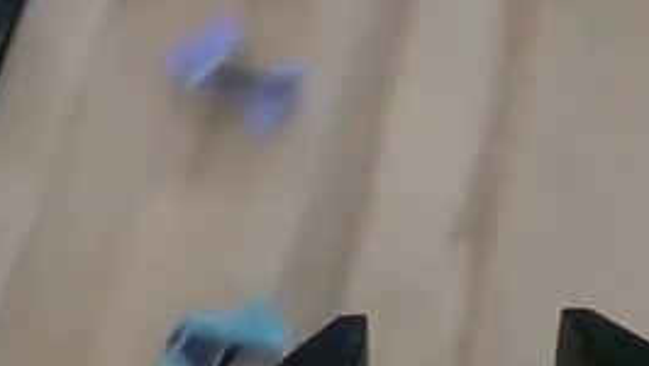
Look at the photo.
[request] How much distance lies between the surface at (42, 79) and the surface at (608, 191), point to point in inches?
[reply] 9.6 inches
[request] How much distance separates the camera from the surface at (608, 191) in inches?
[reply] 10.6 inches
[request] Compute the depth of the surface at (550, 67) in camera coordinates. I need it in inches.
[reply] 11.6 inches
[request] what's the real distance the surface at (384, 8) to the surface at (550, 67)
I need it in inches.
[reply] 2.9 inches
[request] How far does the surface at (40, 106) lie from the point of view of this shot in inches?
[reply] 13.9 inches
[request] How far apart are the surface at (40, 106) and the surface at (408, 52) in real space, point to point in inches?
[reply] 6.4 inches
